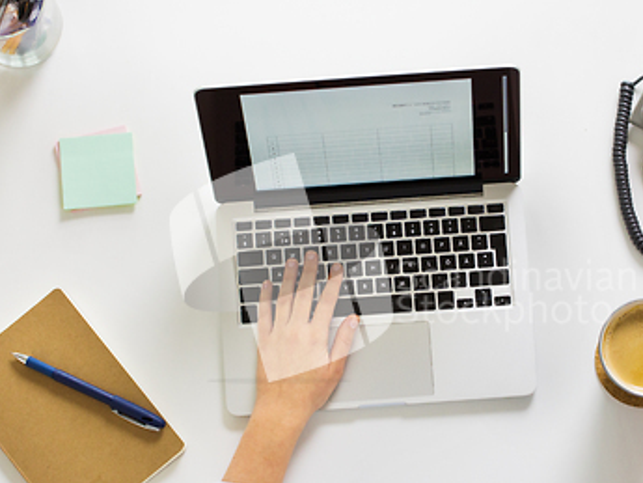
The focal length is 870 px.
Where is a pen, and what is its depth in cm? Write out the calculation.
Position in the image: (97, 394)
Edges: (13, 353), (163, 427)
Size in pixels = √((163 - 13)² + (427 - 353)²) = 167 px
Actual size ≈ 16.4 cm
Distance from the camera = focal length × actual size / size in pixels = 870 × 16.4 / 167 = 85.4 cm
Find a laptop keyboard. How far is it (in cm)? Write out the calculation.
Position in the image: (384, 258)
Edges: (237, 256), (507, 258)
Size in pixels = √((507 - 237)² + (258 - 256)²) = 270 px
Actual size ≈ 26.4 cm
Distance from the camera = focal length × actual size / size in pixels = 870 × 26.4 / 270 = 85.1 cm
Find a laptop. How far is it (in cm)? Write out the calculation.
Position in the image: (379, 224)
Edges: (252, 86), (528, 392)
Size in pixels = √((528 - 252)² + (392 - 86)²) = 412 px
Actual size ≈ 40.0 cm
Distance from the camera = focal length × actual size / size in pixels = 870 × 40.0 / 412 = 84.5 cm
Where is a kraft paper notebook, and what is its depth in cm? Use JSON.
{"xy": [62, 414], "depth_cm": 86.7}
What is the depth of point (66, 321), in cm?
87.9
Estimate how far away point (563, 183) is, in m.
0.891
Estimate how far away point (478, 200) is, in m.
0.854
